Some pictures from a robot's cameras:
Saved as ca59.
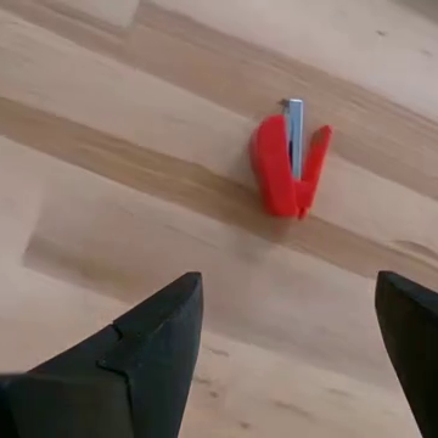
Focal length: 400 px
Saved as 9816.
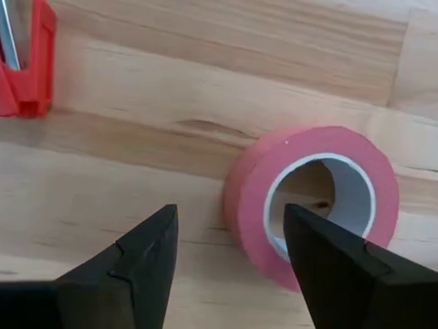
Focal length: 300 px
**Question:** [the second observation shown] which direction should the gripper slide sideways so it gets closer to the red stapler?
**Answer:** left

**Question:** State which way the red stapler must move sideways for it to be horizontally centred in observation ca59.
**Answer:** left

